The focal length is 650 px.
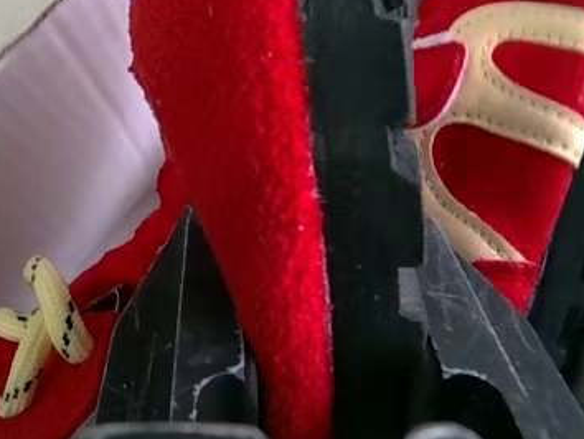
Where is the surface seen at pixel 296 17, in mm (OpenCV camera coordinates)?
(0, -19, 62)

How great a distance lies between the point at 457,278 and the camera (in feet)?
0.256

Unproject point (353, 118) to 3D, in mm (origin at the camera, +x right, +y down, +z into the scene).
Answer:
(6, -10, 63)

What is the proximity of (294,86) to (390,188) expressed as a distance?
1.3cm

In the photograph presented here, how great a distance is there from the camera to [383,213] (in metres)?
0.063

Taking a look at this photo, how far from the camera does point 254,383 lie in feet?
0.210

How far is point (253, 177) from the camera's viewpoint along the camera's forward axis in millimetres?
62

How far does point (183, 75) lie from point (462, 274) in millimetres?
40

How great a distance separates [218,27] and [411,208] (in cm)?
2.6

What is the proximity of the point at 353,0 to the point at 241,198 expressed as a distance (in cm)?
2.2

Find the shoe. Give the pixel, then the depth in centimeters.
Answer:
(230,94), 6.2 centimeters

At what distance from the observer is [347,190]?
62 mm

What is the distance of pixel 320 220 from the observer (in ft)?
0.204

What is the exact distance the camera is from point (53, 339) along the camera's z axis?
0.321ft

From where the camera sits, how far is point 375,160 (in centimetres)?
6.3
